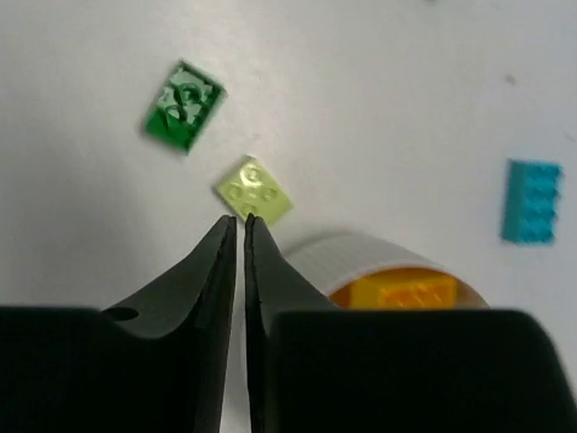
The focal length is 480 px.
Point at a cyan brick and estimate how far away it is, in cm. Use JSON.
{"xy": [533, 201], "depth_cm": 35.7}
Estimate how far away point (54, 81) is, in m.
0.292
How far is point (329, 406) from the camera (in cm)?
3.0
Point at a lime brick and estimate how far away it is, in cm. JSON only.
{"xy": [254, 189], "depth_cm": 30.8}
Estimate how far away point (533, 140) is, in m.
0.374
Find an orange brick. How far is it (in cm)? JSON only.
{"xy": [400, 293], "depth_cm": 24.8}
